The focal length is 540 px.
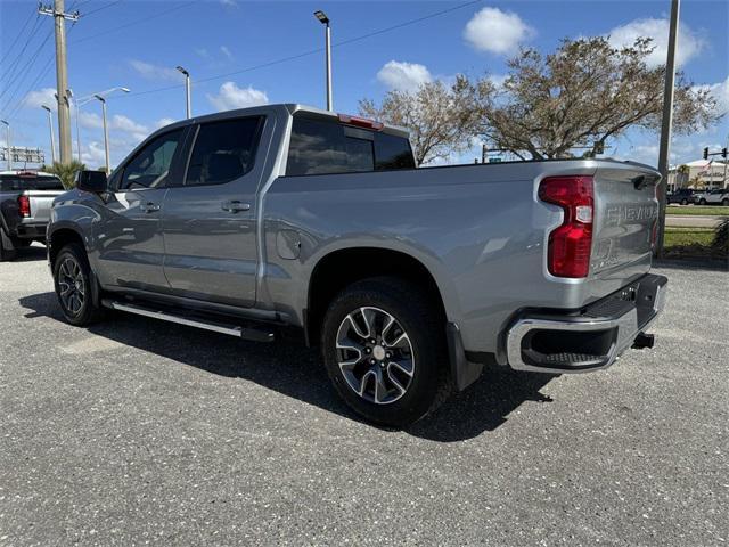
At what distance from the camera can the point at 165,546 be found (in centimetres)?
220

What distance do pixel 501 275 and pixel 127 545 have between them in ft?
6.62

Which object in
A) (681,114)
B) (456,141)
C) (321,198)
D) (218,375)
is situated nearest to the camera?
(321,198)

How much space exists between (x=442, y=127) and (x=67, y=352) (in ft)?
88.6

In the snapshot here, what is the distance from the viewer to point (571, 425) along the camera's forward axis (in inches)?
129

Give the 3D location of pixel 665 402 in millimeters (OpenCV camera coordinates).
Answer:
(2009, 862, 3615)

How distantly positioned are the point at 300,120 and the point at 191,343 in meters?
2.32

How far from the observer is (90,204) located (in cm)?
518

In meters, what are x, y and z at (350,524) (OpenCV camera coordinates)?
(-0.06, 1.08, 2.34)

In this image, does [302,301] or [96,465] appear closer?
[96,465]

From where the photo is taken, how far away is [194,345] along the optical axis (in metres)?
4.88

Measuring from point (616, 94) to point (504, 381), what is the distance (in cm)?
1916

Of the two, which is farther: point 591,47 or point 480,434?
point 591,47

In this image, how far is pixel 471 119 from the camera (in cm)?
2341

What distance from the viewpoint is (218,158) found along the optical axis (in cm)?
414

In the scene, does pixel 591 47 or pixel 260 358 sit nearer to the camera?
pixel 260 358

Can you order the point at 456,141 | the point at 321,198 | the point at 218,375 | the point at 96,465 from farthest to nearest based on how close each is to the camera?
the point at 456,141
the point at 218,375
the point at 321,198
the point at 96,465

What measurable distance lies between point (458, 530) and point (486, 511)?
205mm

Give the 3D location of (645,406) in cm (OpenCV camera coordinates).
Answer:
(184, 87, 356)

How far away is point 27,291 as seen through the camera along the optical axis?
7637 millimetres

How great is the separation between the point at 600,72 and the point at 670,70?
10.5 metres

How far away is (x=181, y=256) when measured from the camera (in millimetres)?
4250

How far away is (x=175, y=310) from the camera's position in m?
4.45
